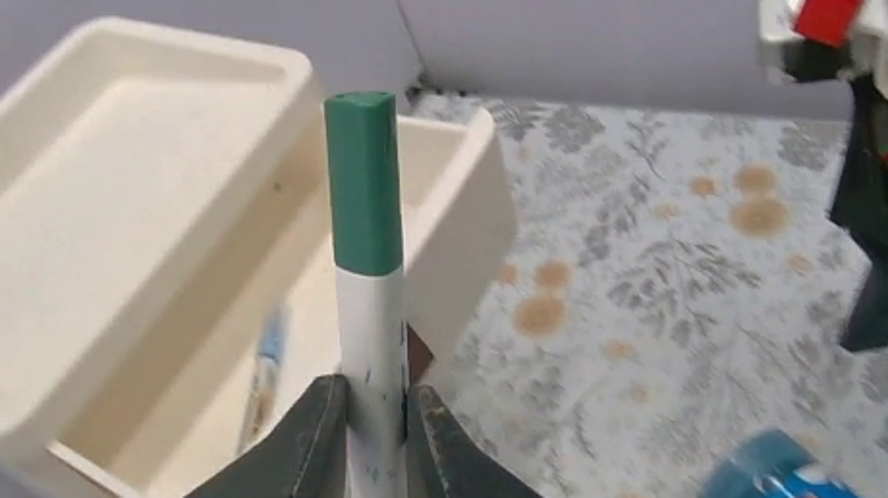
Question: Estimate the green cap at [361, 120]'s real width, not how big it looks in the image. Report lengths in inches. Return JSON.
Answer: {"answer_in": 0.4}

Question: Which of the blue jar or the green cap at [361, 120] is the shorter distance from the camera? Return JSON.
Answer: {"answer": "green cap"}

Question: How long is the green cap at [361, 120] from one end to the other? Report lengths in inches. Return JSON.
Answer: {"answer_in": 1.2}

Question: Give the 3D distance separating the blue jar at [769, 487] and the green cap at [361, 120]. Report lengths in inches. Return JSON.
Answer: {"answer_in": 14.1}

